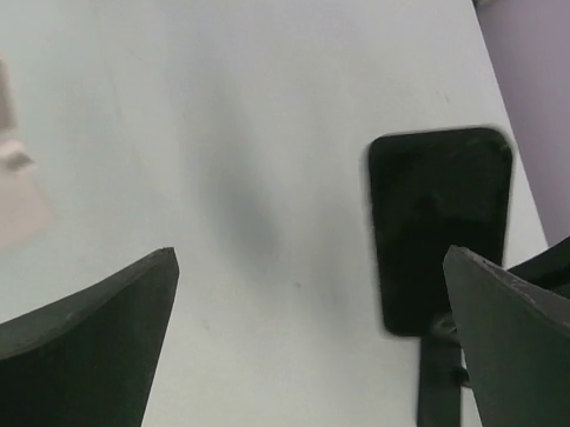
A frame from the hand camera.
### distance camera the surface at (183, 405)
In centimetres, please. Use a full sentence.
The surface at (183, 405) is at a depth of 38.2 cm.

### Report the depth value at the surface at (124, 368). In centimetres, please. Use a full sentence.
From the lens, the surface at (124, 368) is about 11.4 cm away.

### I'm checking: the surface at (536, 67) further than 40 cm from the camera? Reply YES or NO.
YES.

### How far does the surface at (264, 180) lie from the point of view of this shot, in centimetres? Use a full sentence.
In camera coordinates, the surface at (264, 180) has a depth of 47.3 cm.

